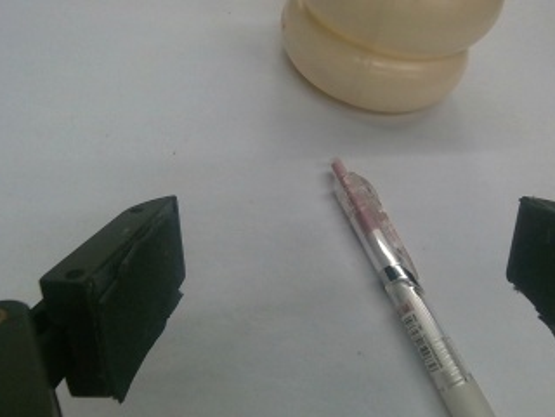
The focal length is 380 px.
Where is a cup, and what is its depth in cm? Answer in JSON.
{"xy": [385, 52], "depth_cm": 16.3}
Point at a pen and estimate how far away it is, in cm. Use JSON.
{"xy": [394, 268], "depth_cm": 13.2}
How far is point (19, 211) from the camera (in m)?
0.133
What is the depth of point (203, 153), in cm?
16.1
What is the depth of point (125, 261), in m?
0.070
